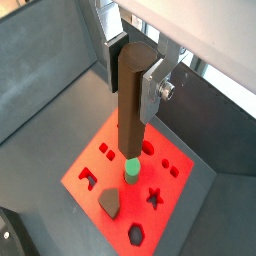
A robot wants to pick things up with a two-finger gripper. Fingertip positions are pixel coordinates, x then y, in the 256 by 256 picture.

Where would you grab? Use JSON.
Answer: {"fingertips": [[95, 210], [124, 197]]}

